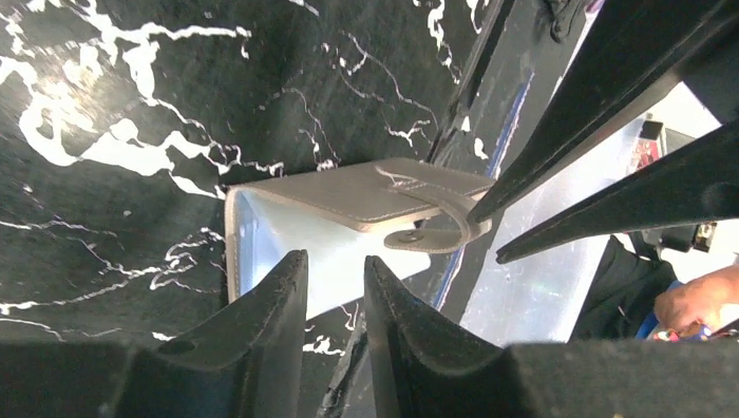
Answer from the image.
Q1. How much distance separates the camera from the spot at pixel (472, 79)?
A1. Close to 330 mm.

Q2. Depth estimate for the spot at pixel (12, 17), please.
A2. Around 124 mm.

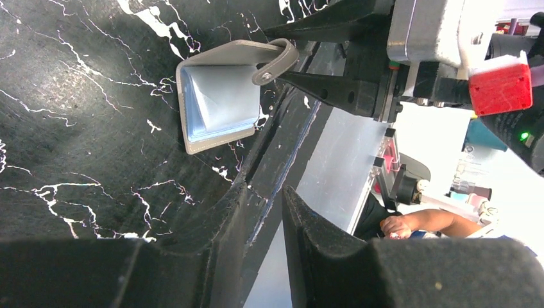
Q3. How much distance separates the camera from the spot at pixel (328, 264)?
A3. Close to 45 mm.

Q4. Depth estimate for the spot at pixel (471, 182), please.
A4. Around 2175 mm.

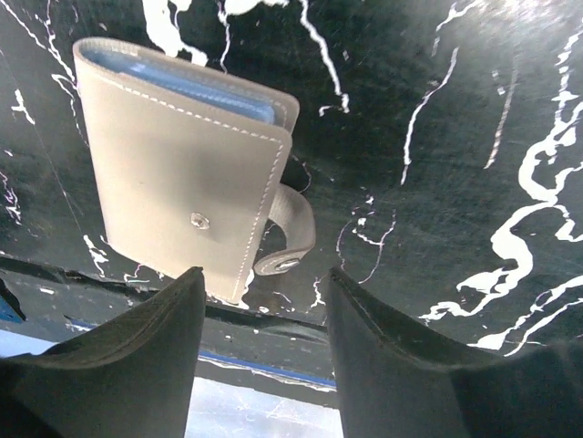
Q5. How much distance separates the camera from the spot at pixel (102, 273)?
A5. Close to 258 mm.

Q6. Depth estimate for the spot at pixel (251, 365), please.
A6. Around 330 mm.

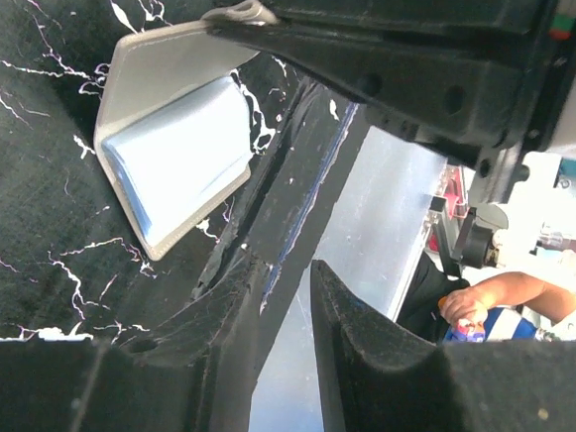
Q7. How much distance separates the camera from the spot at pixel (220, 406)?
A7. Close to 75 mm.

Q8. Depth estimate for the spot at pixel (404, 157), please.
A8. Around 642 mm.

